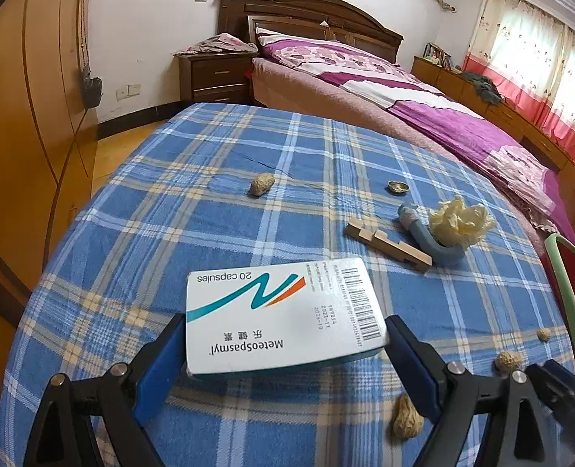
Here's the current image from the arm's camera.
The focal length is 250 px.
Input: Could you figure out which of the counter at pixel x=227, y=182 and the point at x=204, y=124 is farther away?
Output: point at x=204, y=124
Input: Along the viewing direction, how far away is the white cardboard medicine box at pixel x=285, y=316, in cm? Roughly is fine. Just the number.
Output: 10
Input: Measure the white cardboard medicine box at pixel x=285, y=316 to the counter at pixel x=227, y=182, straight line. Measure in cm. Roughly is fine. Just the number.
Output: 15
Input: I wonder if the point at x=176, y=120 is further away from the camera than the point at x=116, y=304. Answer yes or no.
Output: yes
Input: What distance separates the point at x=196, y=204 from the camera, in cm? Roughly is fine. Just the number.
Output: 19
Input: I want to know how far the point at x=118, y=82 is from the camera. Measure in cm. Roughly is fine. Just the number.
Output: 118
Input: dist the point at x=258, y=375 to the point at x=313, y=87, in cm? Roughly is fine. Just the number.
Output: 122
